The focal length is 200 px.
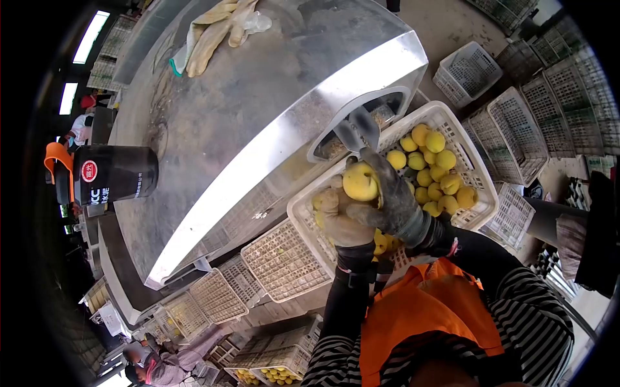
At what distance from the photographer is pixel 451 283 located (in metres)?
0.287

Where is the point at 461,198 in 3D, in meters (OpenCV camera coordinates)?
(0.454, -0.003, 0.568)

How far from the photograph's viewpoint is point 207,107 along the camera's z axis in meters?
0.228

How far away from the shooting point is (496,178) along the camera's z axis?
3.439 feet

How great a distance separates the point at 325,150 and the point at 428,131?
0.353m

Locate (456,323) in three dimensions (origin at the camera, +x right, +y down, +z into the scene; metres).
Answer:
(0.151, 0.146, 0.163)

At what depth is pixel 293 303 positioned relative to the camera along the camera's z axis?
1.510 metres

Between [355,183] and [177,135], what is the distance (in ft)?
1.017

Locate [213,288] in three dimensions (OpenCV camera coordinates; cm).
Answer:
(-72.1, 56.2, 100.7)

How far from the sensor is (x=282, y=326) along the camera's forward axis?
6.226 ft

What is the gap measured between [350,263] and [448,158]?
44.8cm

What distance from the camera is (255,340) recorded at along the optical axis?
1644 millimetres

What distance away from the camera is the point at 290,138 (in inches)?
8.98

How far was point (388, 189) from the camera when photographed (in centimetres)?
27.8

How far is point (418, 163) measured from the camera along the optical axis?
0.642m

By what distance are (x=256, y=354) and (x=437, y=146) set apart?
2096 mm

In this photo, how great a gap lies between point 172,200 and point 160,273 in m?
0.247
